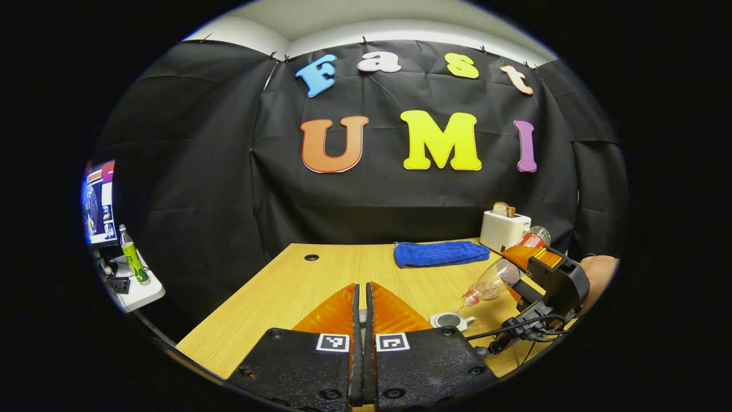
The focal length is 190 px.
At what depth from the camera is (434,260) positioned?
0.52 metres

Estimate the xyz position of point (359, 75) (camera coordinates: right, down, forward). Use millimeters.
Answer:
(-21, -768, 689)

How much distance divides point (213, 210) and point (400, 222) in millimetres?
766

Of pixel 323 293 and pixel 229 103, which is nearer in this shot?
pixel 323 293

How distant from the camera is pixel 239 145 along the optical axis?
632 mm

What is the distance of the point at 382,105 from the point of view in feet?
2.26

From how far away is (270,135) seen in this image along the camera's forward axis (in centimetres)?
71.4

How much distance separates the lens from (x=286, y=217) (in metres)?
0.79

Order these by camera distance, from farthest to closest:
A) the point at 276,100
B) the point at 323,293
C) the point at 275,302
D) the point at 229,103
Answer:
the point at 276,100 → the point at 229,103 → the point at 323,293 → the point at 275,302

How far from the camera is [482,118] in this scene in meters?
0.61

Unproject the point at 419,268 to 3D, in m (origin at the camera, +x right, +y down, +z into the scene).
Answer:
(0.175, 0.207, 0.528)

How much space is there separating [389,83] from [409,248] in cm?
83.7

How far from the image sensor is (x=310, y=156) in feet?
2.40

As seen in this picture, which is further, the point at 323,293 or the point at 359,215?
the point at 359,215

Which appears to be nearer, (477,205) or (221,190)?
(221,190)

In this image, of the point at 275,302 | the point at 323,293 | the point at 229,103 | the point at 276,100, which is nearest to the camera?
the point at 275,302

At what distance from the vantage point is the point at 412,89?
649 mm

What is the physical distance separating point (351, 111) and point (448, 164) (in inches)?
19.72

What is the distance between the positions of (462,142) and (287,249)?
0.88 metres

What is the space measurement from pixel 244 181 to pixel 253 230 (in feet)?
0.84

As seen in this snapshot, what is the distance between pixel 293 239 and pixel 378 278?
49.2cm

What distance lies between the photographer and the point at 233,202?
634 mm

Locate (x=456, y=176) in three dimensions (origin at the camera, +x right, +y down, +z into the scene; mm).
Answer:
(379, -154, 671)
